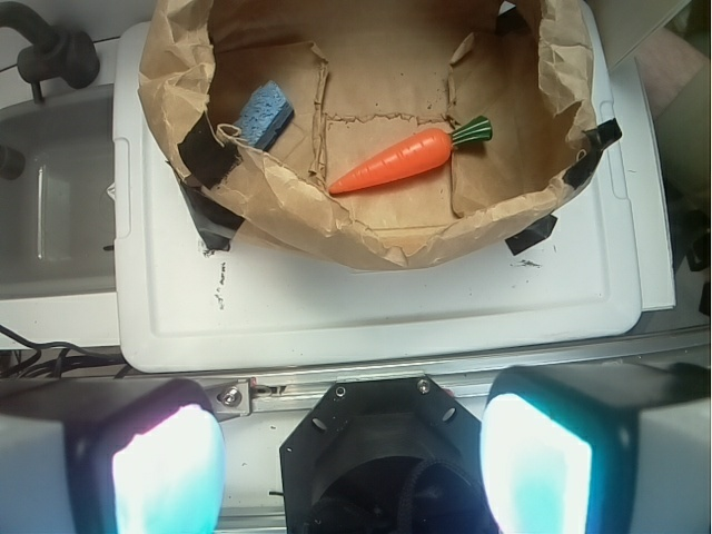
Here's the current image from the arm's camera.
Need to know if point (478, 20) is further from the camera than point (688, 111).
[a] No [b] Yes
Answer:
a
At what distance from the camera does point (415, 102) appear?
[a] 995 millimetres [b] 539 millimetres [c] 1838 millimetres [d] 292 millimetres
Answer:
d
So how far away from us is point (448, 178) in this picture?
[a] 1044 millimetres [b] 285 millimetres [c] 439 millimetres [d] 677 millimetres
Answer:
b
